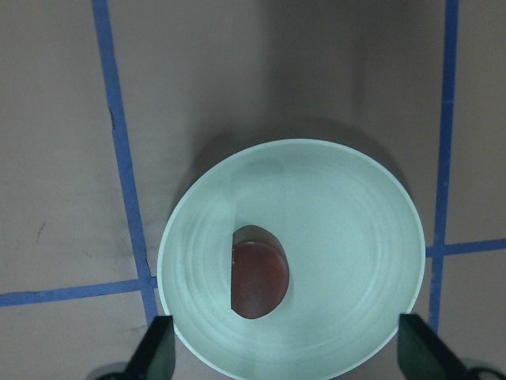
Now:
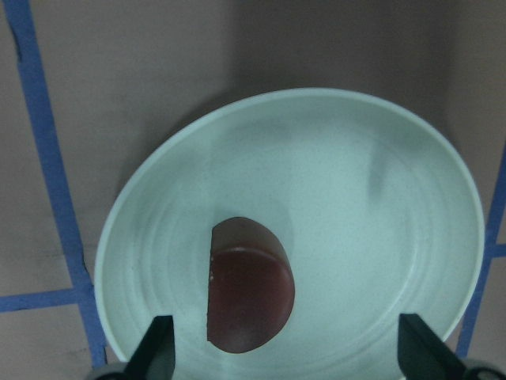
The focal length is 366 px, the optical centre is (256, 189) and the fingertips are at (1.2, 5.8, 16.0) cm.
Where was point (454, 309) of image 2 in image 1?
[411, 292]
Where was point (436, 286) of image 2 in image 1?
[398, 276]
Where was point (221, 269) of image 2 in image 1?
[239, 256]
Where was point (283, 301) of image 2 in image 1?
[281, 281]
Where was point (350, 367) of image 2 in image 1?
[339, 342]
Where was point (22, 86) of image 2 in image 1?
[114, 144]
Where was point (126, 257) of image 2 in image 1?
[176, 255]
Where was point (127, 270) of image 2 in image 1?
[176, 264]
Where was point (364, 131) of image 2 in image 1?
[333, 165]
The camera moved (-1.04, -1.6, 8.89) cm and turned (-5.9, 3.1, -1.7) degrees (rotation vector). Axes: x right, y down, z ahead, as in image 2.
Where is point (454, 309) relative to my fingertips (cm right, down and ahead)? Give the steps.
Same point in image 1: (411, 292)
Lens distortion: small
Corrected for the turn = (411, 292) rotated by (5.9, -3.1, 1.7) degrees = (382, 255)
Shift in x = 382 - 454 = -72 px
Pixels from centre = 382 - 256 = 126 px
Depth = (focal length · move right - pixels from centre · move ahead) / shift = (366 · (-1.04) - 126 · 8.89) / (-72) = (-380.64 - 1120.14) / (-72) = -1500.78 / (-72) = 20.8 cm
Right of the camera = (x - centre x) · depth / focal length = (454 - 256) · 20.8 / 366 = 11.3 cm
Down from the camera = (y - centre y) · depth / focal length = (309 - 189) · 20.8 / 366 = 6.8 cm
From the fingertips = (right, down, depth) - fingertips = (11.3, 6.8, 20.8) - (1.2, 5.8, 16.0) = (10.1, 1.0, 4.8) cm
Is that point where the fingertips would close? no
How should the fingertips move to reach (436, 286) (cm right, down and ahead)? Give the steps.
Same point in image 1: (398, 276)
Lens distortion: small
Corrected for the turn = (398, 276) rotated by (5.9, -3.1, 1.7) degrees = (371, 239)
Shift in x = 371 - 436 = -65 px
Pixels from centre = 371 - 256 = 115 px
Depth = (focal length · move right - pixels from centre · move ahead) / shift = (366 · (-1.04) - 115 · 8.89) / (-65) = (-380.64 - 1022.35) / (-65) = -1402.99 / (-65) = 21.6 cm
Right of the camera = (x - centre x) · depth / focal length = (436 - 256) · 21.6 / 366 = 10.6 cm
Down from the camera = (y - centre y) · depth / focal length = (286 - 189) · 21.6 / 366 = 5.7 cm
From the fingertips = (right, down, depth) - fingertips = (10.6, 5.7, 21.6) - (1.2, 5.8, 16.0) = (9.4, -0.1, 5.6) cm
Is that point where the fingertips would close? no
